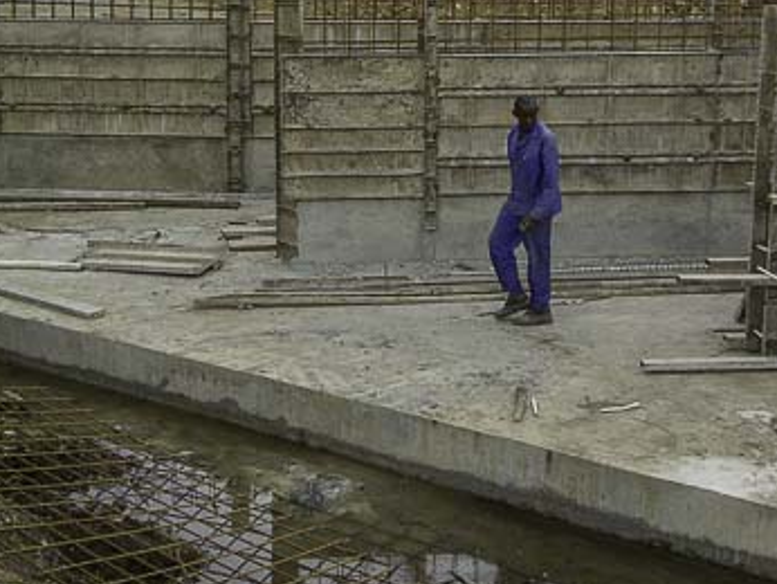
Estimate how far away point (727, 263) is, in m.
9.141
